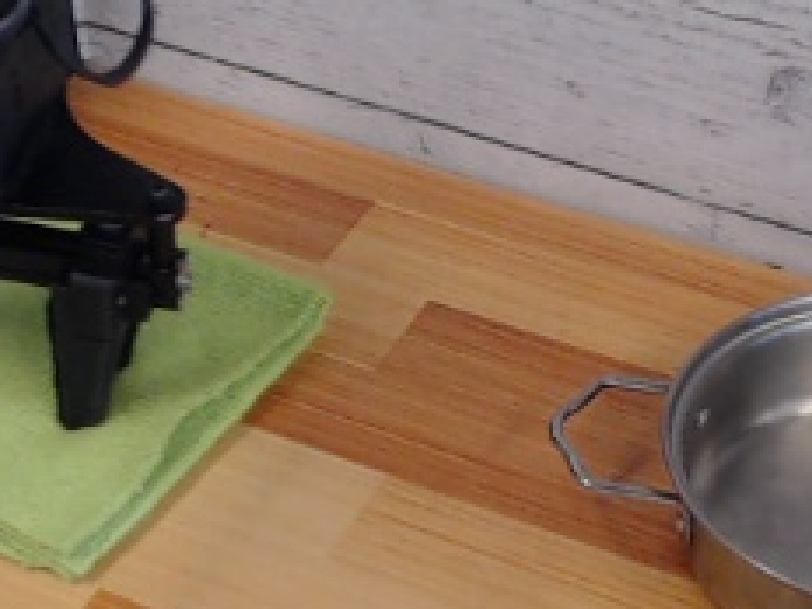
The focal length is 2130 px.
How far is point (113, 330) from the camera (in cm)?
47.2
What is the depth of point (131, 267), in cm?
47.2
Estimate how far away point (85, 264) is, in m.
0.466
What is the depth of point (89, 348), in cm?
47.6
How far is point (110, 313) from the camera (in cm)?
46.8
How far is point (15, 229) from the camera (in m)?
0.478
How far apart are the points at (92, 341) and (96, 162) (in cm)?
3.9
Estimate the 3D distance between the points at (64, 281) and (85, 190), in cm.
2.1
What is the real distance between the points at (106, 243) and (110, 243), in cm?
0.1
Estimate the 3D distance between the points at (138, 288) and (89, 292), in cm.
1.3
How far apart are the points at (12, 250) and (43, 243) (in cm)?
0.7
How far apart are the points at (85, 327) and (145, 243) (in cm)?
2.4
